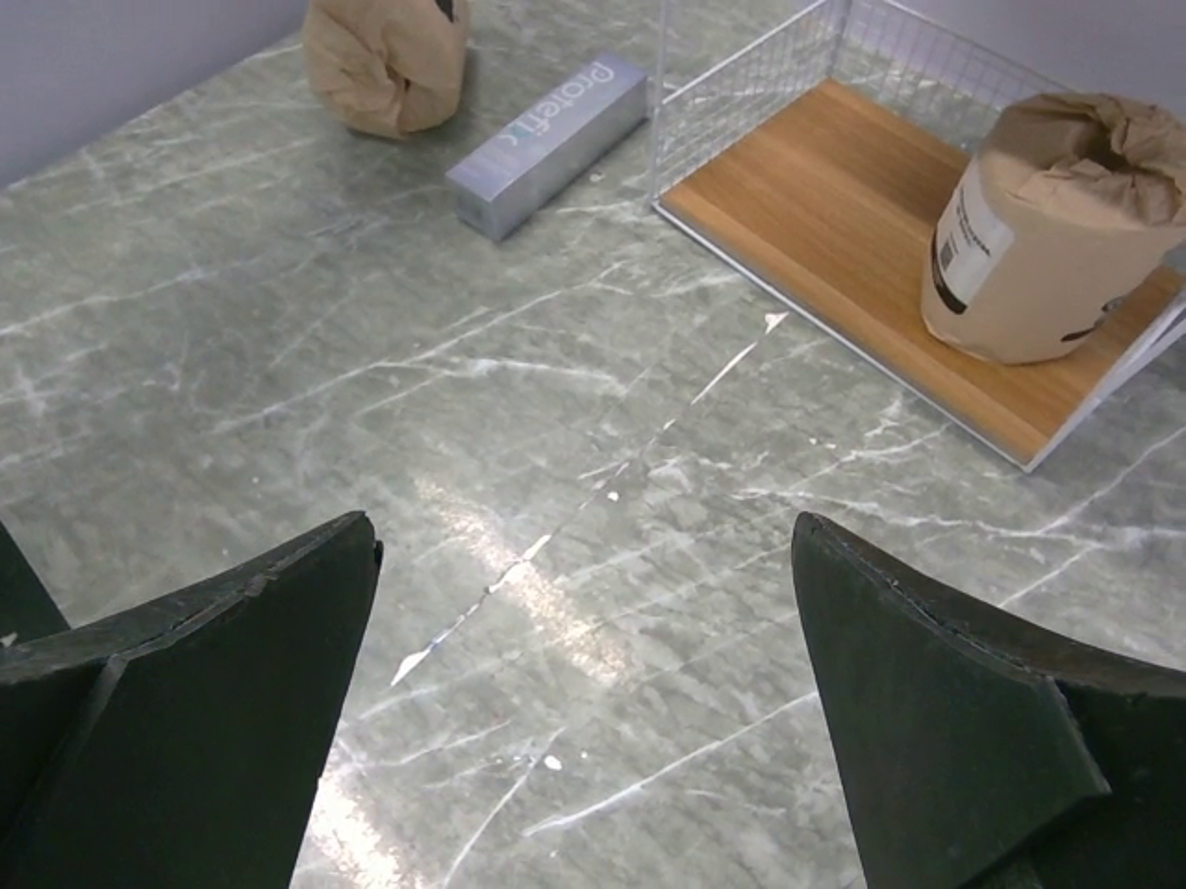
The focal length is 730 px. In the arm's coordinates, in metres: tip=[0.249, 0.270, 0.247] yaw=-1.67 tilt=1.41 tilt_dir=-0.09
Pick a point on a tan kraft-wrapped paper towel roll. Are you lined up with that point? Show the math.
Tan kraft-wrapped paper towel roll: pixel (1064, 213)
Where the gripper would land if lowered straight down: (620, 725)
Gap right in the picture ≈ 0.213 m
Gap up in the picture ≈ 0.207 m
Picture right, in the arm's axes = (cos(yaw), sin(yaw)) = (cos(-1.67), sin(-1.67)) = (-0.099, -0.995)
Picture up, in the arm's axes = (-sin(yaw), cos(yaw)) = (0.995, -0.099)
Move = gap right · picture right + gap up · picture up = 0.213 · (-0.099, -0.995) + 0.207 · (0.995, -0.099) = (0.185, -0.232) m
New position = tip + move = (0.249, 0.270) + (0.185, -0.232) = (0.434, 0.038) m
Distance to move = √(0.185² + (-0.232)²) = 0.297 m
Lined up (within 0.02 m)? 0.297 ≥ 0.02, so no
